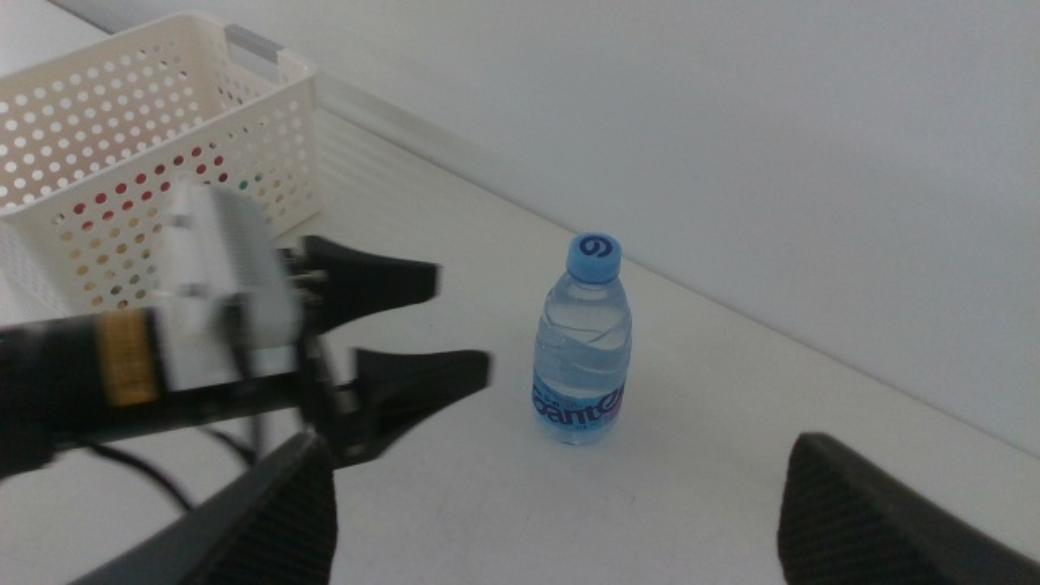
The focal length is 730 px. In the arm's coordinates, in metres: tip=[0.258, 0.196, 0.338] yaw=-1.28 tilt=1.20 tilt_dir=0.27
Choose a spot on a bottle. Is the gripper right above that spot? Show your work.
Bottle: at (584, 348)
Spot straight below the gripper: below the picture
Offset right in the picture ≈ 0.044 m
Offset up in the picture ≈ 0.245 m
Picture right, in the arm's axes = (cos(yaw), sin(yaw)) = (cos(-1.28), sin(-1.28)) = (0.287, -0.958)
Picture up, in the arm's axes = (-sin(yaw), cos(yaw)) = (0.958, 0.287)
Move = offset right · picture right + offset up · picture up = 0.044 · (0.287, -0.958) + 0.245 · (0.958, 0.287) = (0.247, 0.028) m
New position = tip + move = (0.258, 0.196) + (0.247, 0.028) = (0.505, 0.224) m
Distance to move = √(0.247² + 0.028²) = 0.249 m
Lined up (within 0.02 m)? 0.249 ≥ 0.02, so no
